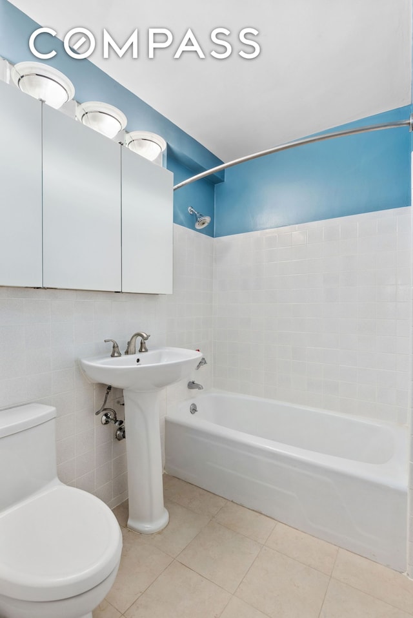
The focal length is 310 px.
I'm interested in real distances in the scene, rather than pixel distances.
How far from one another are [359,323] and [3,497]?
6.93ft

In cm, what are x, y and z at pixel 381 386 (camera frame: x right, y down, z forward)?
(115, 51, 203)

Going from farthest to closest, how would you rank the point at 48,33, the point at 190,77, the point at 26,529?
the point at 190,77, the point at 48,33, the point at 26,529

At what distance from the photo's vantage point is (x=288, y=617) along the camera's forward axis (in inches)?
47.0

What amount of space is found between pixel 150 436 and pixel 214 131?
2139 millimetres

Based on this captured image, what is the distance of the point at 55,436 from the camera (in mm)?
1458

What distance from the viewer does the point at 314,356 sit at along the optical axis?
2.28 meters

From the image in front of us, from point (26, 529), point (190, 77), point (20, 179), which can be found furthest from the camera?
point (190, 77)

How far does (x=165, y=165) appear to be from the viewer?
87.6 inches

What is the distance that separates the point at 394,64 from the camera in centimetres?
166

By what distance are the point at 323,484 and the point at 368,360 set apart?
0.89 m

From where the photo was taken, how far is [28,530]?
40.1 inches

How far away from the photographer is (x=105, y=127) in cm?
160

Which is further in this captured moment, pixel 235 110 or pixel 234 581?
pixel 235 110

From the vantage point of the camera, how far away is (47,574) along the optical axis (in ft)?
2.76

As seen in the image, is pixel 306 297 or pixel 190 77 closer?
pixel 190 77

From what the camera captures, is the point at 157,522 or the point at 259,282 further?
the point at 259,282

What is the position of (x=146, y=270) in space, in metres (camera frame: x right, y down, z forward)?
(-0.36, -0.23, 1.89)

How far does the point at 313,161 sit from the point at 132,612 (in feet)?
9.04

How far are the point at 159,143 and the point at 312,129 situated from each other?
3.86 ft

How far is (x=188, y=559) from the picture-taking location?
4.84ft

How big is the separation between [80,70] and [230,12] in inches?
31.8

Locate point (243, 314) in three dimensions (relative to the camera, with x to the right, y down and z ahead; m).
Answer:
(0.31, 0.04, 2.62)
